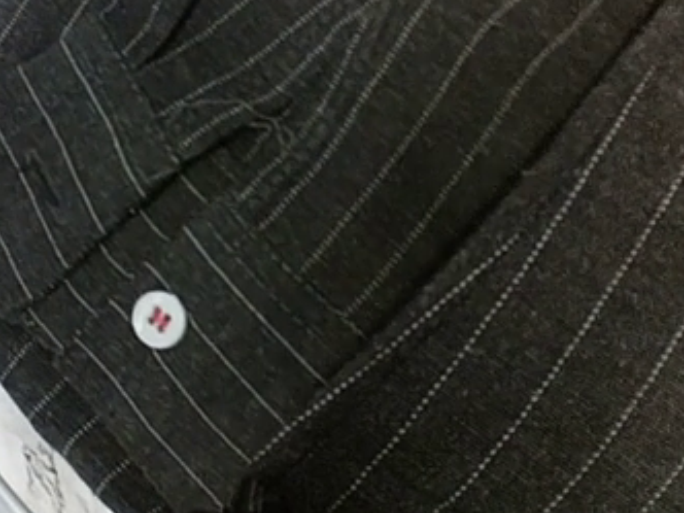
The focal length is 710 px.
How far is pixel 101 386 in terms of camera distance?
14.0 centimetres

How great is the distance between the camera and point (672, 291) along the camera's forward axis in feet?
0.380

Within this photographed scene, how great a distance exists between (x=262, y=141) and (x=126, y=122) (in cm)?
2.8

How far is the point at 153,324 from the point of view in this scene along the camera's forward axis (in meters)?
0.137

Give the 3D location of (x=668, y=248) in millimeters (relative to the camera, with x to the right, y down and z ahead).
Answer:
(57, 0, 116)

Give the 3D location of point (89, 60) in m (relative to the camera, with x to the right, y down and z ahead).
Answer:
(-0.053, -0.041, 0.139)

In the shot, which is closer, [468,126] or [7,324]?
[468,126]

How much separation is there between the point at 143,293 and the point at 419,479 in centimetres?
6.5

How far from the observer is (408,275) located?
13.1 cm

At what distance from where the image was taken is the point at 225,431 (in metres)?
0.134

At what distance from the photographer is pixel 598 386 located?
0.121m

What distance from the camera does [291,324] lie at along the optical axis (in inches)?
5.22

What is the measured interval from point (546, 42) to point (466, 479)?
3.16 inches

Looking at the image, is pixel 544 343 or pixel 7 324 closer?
pixel 544 343

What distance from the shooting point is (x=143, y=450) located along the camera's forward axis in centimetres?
13.9

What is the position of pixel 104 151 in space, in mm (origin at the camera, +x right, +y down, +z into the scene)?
(-48, -21, 137)

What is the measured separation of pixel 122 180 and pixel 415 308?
0.062 m

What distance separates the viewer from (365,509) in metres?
0.132

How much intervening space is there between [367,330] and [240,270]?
0.027 m

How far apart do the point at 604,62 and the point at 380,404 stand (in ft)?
0.244
